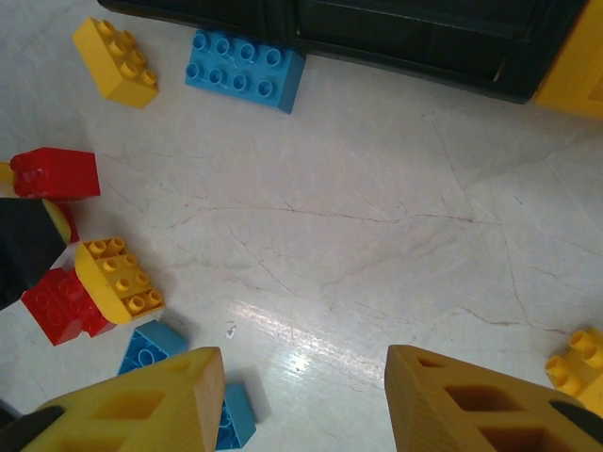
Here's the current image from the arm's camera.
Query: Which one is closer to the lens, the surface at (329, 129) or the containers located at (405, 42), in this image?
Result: the containers located at (405, 42)
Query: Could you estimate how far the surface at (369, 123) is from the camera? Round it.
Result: approx. 20 cm
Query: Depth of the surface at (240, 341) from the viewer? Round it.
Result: approx. 24 cm
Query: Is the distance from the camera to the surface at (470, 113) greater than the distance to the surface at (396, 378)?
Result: yes
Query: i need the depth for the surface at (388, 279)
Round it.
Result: approx. 20 cm
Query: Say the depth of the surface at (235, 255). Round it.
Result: approx. 24 cm
